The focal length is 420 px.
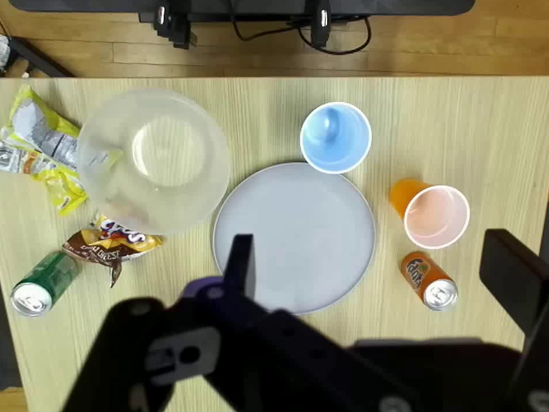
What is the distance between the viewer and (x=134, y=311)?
0.351 feet

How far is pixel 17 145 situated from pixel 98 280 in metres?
0.245

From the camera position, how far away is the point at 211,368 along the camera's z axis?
11.8cm

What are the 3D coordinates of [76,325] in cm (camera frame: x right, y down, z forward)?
(-33.2, 20.2, 72.6)

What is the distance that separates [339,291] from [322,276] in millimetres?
42

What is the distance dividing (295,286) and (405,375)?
645 millimetres

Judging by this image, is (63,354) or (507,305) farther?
(63,354)

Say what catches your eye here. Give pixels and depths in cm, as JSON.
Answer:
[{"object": "wood-grain table", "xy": [511, 147], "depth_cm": 67.0}, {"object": "orange plastic cup", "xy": [434, 215], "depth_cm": 67.8}, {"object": "grey plate", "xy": [297, 235], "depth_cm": 69.6}]

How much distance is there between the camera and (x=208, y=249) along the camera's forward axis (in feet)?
2.288

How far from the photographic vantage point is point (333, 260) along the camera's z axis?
71.1cm

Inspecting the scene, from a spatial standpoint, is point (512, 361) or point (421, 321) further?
point (421, 321)

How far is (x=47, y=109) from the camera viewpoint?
601 mm

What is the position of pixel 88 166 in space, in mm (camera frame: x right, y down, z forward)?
(-251, -54, 585)

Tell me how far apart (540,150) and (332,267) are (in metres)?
0.388

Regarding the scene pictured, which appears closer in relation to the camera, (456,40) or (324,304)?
(324,304)

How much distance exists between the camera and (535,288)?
125mm

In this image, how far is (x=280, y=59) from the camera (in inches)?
52.99

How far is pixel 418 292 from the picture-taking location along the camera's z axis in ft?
2.121
